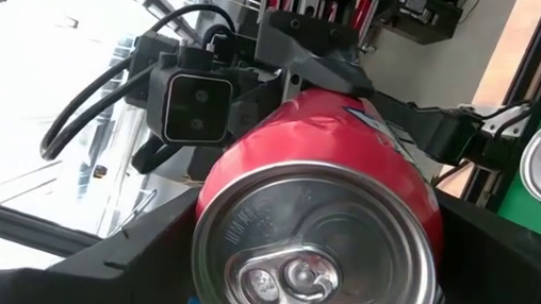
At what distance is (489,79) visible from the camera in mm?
660

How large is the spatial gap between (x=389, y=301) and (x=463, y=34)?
278.6 cm

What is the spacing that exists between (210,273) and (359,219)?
38mm

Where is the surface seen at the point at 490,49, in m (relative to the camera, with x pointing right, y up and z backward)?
(1.335, 0.623, -2.022)

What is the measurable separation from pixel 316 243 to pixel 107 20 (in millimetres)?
4116

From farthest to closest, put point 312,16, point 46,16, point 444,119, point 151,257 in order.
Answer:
point 46,16
point 444,119
point 312,16
point 151,257

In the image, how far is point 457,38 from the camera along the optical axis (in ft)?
8.003

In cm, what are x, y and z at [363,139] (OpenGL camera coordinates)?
(2.2, 0.3, -8.2)

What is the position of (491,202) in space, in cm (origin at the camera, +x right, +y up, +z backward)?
(35.5, -8.1, -54.2)

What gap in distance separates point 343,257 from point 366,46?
4.467m

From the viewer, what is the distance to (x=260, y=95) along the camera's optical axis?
22.2cm

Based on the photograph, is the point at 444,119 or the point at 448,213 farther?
the point at 444,119

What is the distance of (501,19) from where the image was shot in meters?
2.017

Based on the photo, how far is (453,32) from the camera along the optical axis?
2525 mm

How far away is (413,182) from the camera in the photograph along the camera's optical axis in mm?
80

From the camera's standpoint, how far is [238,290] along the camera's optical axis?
0.083 meters

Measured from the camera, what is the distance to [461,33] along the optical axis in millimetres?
2398

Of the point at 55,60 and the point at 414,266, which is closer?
the point at 414,266

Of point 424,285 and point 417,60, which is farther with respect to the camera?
point 417,60

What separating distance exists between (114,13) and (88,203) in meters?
2.219

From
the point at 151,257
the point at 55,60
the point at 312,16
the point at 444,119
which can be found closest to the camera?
the point at 151,257

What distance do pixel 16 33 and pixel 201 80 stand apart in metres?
3.148

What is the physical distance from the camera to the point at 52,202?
12.255 feet
